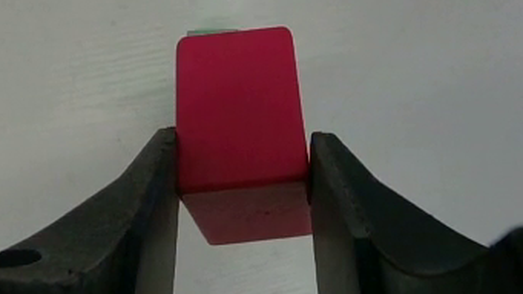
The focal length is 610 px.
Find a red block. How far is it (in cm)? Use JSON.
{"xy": [238, 101], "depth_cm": 14.4}
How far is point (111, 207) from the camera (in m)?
0.095
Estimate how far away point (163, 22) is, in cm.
35.9
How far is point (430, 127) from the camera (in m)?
0.380
